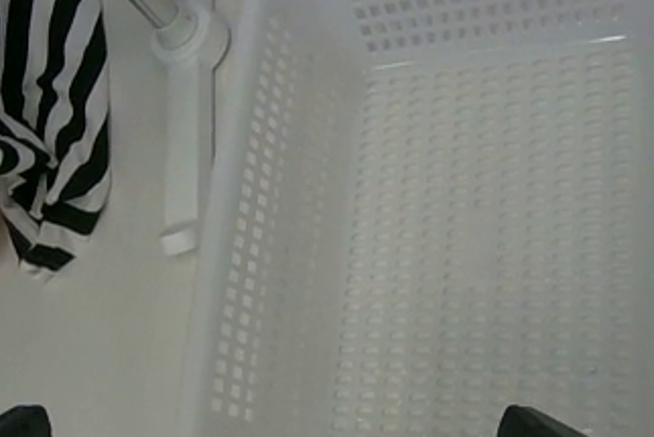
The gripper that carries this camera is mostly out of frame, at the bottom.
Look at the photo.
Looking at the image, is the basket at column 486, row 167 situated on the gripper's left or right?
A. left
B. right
B.

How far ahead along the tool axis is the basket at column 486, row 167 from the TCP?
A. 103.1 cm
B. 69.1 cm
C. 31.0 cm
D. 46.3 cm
C.

